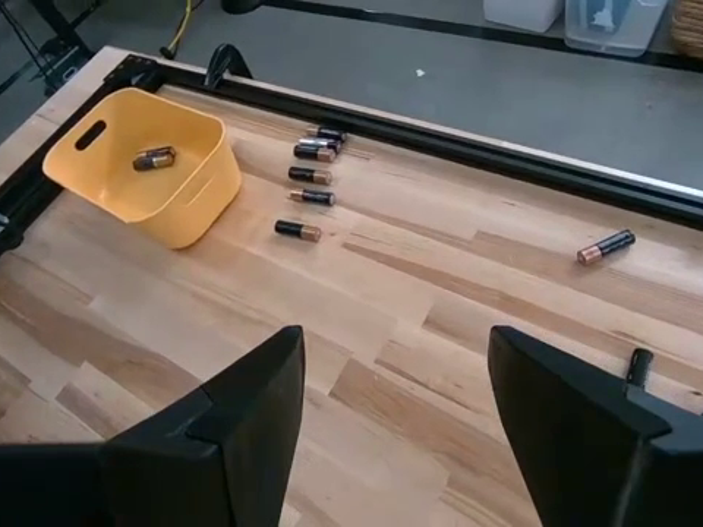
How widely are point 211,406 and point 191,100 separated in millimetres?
685

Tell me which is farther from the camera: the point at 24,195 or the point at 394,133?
the point at 24,195

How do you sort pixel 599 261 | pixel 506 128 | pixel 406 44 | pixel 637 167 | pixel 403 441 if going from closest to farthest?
pixel 403 441 → pixel 599 261 → pixel 637 167 → pixel 506 128 → pixel 406 44

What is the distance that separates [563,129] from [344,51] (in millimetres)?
996

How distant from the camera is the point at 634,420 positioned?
2.47 inches

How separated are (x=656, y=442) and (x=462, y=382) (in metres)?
0.349

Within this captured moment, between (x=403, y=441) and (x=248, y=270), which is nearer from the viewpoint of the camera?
(x=403, y=441)

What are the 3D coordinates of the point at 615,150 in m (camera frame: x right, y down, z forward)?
(0.845, -0.363, 1.502)

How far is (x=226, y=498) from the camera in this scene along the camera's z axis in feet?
0.201

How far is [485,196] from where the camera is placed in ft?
1.571

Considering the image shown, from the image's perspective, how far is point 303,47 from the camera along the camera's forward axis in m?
2.140

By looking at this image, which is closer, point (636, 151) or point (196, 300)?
point (196, 300)

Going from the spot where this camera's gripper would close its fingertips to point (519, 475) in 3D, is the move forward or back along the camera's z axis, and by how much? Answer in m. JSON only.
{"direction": "forward", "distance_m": 0.241}

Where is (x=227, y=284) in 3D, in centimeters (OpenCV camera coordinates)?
(-12.8, 2.2, 49.6)

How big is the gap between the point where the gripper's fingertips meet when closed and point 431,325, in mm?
323

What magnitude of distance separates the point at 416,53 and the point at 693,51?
0.974 m

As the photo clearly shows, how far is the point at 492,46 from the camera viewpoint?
1.877m

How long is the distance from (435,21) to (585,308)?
6.451 ft

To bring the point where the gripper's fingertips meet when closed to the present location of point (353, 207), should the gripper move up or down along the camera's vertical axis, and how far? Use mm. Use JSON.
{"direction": "up", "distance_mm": 79}

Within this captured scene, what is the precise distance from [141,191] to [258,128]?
166 mm

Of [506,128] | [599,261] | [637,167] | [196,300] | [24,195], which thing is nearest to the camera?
[599,261]

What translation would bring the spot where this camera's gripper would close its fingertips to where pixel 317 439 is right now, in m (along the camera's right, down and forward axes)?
(-0.041, 0.128, 0.287)

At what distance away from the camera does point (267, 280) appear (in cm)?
48.9

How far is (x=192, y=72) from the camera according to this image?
0.680 metres

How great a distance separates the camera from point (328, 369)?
16.72 inches

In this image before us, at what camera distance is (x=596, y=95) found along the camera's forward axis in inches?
64.32

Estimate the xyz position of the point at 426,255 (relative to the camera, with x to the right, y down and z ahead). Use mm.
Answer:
(73, -8, 460)
